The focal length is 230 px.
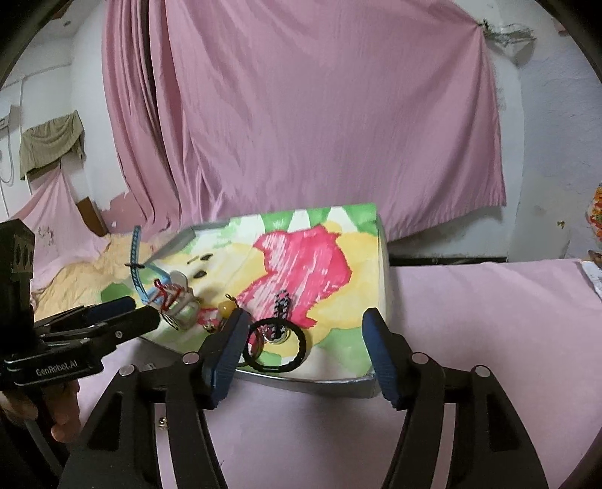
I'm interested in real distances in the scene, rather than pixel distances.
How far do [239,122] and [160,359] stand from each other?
933 mm

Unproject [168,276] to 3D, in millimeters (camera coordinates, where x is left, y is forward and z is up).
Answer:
(184, 278, -31)

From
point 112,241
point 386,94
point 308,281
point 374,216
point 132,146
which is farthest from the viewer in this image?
point 112,241

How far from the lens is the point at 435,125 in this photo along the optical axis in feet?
2.265

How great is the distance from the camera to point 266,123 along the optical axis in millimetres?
833

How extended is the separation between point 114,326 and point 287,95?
95.4 cm

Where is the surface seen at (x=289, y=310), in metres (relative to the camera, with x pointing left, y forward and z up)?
(0.013, 0.225, -0.056)

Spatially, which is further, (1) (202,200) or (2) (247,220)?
(1) (202,200)

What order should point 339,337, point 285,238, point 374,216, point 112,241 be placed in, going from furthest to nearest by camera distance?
point 112,241 → point 285,238 → point 374,216 → point 339,337

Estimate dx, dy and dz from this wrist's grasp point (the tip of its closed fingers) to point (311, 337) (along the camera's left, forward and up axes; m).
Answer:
(-0.007, 0.062, -0.036)

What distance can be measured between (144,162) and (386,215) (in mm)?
1513

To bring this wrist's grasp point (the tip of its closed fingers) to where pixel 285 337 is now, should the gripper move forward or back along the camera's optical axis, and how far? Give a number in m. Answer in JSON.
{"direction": "forward", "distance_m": 0.065}

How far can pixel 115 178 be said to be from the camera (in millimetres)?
1400

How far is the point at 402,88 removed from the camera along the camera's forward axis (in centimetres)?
66.3

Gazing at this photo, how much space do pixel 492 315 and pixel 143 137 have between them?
1621 mm

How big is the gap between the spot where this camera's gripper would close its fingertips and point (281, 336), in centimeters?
7.9

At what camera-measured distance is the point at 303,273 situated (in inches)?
10.89

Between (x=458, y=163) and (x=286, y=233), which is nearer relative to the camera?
(x=286, y=233)

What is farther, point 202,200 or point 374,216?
point 202,200

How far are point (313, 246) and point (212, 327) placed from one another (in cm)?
16.5

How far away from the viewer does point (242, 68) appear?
72.5 centimetres

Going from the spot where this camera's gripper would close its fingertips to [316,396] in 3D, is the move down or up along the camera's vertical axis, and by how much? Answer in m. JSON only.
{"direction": "down", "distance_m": 0.068}

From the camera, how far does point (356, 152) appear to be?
83.3cm

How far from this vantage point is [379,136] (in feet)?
2.562

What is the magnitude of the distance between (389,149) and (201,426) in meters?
0.951

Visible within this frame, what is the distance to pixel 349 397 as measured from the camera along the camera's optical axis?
13.8cm

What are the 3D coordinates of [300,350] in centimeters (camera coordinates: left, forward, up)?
(0.2, 17.4, -7.7)
